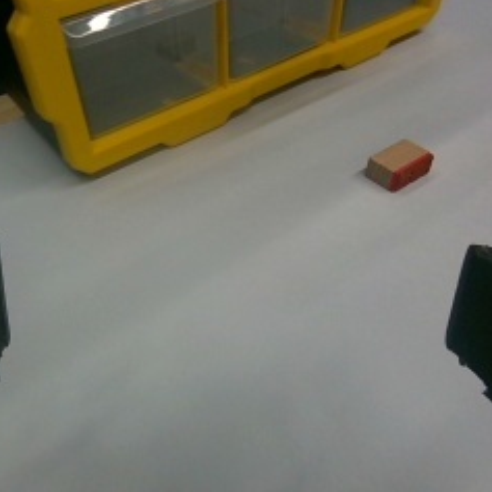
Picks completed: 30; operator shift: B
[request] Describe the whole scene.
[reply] A small wooden block with a red side sits on a pale, flat surface. Behind it is part of a yellow storage unit with clear-fronted compartments. Dark gripper fingers show at the left and right edges.
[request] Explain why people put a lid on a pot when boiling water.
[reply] A lid keeps heat in, so the water boils faster.
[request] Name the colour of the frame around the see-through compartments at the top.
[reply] Yellow
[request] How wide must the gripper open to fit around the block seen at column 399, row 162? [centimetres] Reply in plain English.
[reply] Edge to edge, the block seen at column 399, row 162 spans 3.8 cm.
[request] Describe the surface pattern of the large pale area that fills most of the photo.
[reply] Plain and smooth, with no print
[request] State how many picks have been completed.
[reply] 30 picks have been completed.
